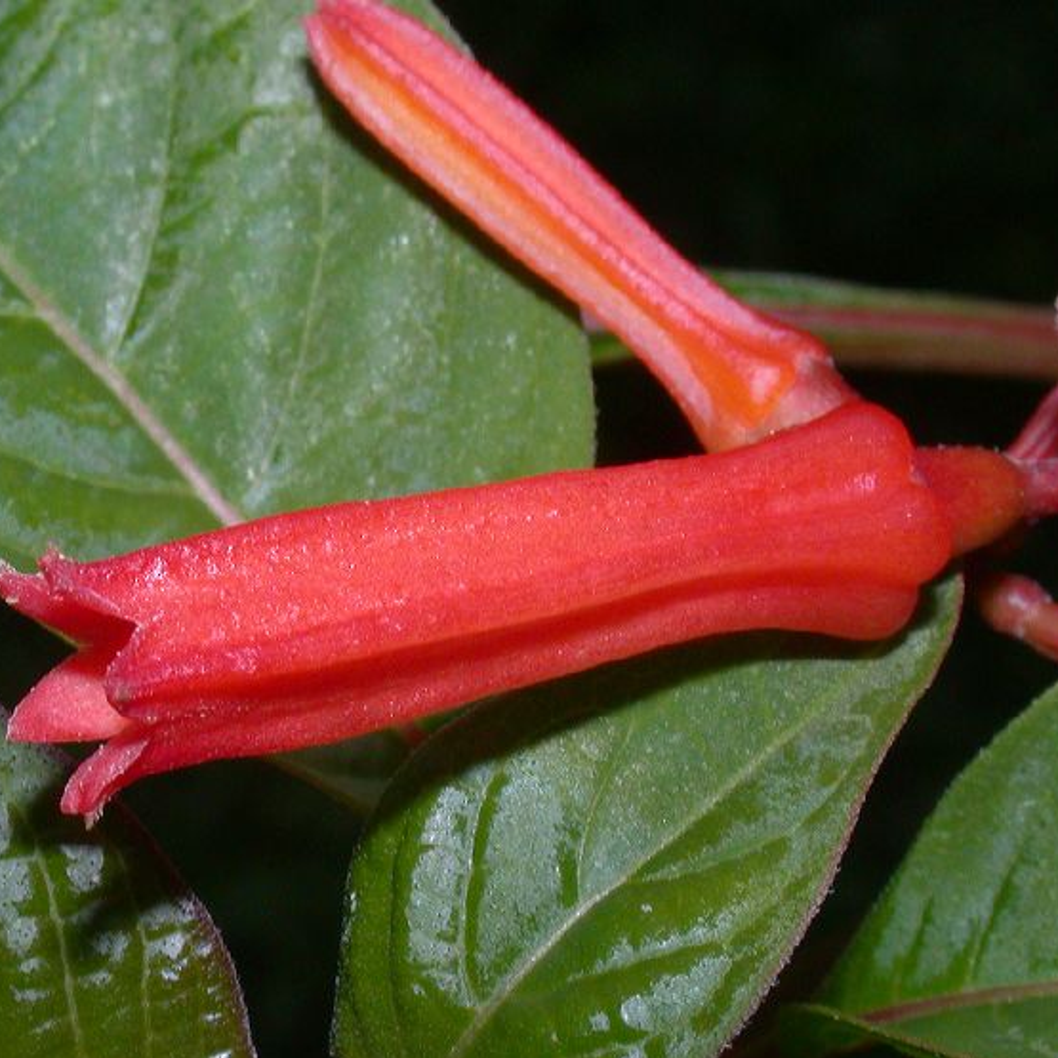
### Is the separation between the green leaf at column 599, row 893 and the camera under 230 millimeters? Return a boolean.
true

### i need the depth for the red ridged flower tube at column 475, row 595
(Unit: mm)
86 millimeters

### So how far away from us is point column 275, row 576 in this picture in mm?
84 millimeters

### So how far away from us is point column 277, row 176 in this picture in mm?
105 millimeters

### Give me the depth of point column 448, row 872. (Unit: mm)
96 millimeters

### please estimate depth for point column 130, row 483
(Unit: mm)
106 millimeters

### Tell me how far it is between the red ridged flower tube at column 475, row 595 and the green leaf at column 599, row 893. (Unit: mm)
13 millimeters

